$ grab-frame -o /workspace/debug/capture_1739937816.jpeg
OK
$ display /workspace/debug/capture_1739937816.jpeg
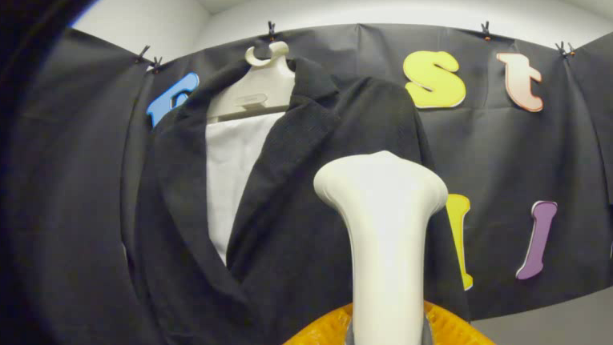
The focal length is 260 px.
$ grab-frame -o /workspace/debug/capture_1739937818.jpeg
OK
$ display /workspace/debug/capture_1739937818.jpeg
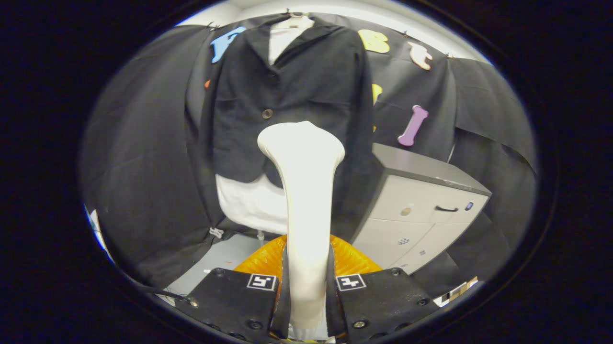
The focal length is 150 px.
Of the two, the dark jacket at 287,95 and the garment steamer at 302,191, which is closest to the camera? The garment steamer, it seems.
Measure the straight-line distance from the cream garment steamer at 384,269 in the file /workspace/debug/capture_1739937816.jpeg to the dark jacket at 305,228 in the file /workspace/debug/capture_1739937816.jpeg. Roughly 15.0 cm.
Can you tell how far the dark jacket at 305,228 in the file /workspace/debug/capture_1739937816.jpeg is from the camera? Close to 25.3 cm.
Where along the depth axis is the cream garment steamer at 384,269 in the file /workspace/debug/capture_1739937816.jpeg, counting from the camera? Estimated at 10.8 cm.
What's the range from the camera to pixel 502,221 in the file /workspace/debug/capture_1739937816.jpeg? Pixel 502,221 in the file /workspace/debug/capture_1739937816.jpeg sits about 56.5 cm away.
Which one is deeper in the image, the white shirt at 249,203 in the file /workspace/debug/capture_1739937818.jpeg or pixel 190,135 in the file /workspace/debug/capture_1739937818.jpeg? The more distant is pixel 190,135 in the file /workspace/debug/capture_1739937818.jpeg.
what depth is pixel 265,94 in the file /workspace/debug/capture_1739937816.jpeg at It's about 34.3 cm away.
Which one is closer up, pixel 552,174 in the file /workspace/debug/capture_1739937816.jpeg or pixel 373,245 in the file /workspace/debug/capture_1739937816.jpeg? Pixel 373,245 in the file /workspace/debug/capture_1739937816.jpeg is in front.
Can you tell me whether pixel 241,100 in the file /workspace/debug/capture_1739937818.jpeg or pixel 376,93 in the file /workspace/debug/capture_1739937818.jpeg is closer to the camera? Pixel 241,100 in the file /workspace/debug/capture_1739937818.jpeg, by the look of it.
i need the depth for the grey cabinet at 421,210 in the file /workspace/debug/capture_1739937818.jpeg Estimated at 35.4 cm.
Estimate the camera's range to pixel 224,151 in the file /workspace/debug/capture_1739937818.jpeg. It's roughly 35.4 cm from the lens.
